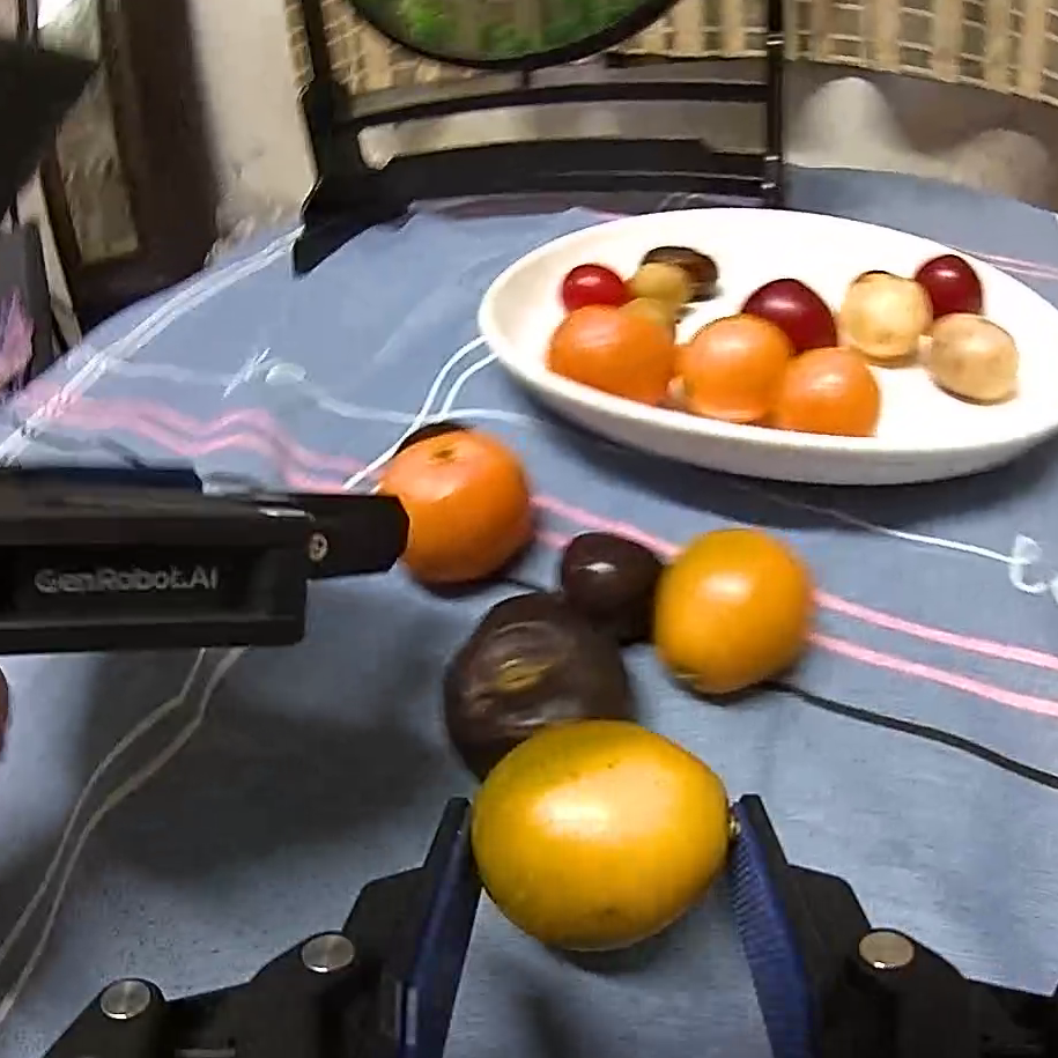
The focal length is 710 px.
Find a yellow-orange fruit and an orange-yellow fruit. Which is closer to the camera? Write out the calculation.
Yellow-orange fruit: at (599, 831), depth ≈ 10.1 cm
Orange-yellow fruit: at (731, 609), depth ≈ 15.6 cm
Compare the depths: 10.1 < 15.6
Answer: yellow-orange fruit
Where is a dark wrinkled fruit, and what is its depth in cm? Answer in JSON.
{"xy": [531, 692], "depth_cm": 15.4}
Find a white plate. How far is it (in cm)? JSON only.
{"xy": [1022, 437], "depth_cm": 18.3}
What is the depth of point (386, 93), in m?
0.981
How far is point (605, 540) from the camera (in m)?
0.179
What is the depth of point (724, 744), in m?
0.163
